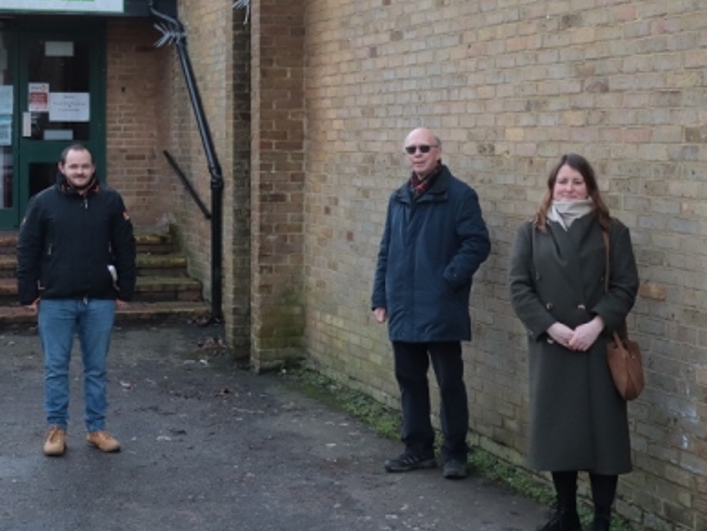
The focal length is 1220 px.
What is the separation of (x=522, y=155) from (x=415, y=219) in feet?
2.12

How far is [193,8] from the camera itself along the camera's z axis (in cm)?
1151

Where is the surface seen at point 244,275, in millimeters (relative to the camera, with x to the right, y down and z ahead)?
(-854, 79, 9524)

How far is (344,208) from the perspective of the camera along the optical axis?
8.41 metres

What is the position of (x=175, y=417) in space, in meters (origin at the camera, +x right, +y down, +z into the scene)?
(-1.14, 0.97, 7.78)

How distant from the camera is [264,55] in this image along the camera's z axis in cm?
878

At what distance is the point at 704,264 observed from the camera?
5113 mm

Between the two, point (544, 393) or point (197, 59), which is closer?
point (544, 393)

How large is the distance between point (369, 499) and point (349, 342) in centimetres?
236

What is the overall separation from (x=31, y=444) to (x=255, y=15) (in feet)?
11.8

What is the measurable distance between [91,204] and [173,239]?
5.63 metres

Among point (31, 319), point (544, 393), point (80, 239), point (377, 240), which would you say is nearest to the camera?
point (544, 393)

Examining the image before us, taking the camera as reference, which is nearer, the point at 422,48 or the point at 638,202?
the point at 638,202

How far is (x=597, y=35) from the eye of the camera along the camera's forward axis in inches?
225

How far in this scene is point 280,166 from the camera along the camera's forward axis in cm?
899

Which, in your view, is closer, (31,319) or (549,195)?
(549,195)

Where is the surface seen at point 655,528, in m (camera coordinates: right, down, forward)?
(1.28, 1.12, 5.48)

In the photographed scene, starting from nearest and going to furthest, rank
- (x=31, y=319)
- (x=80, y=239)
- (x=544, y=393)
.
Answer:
(x=544, y=393) → (x=80, y=239) → (x=31, y=319)

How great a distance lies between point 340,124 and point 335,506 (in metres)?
3.20

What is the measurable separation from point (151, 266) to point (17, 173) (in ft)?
6.77

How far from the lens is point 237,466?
22.0 ft

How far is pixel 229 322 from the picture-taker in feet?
31.4

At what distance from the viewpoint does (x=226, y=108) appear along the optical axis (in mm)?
9872
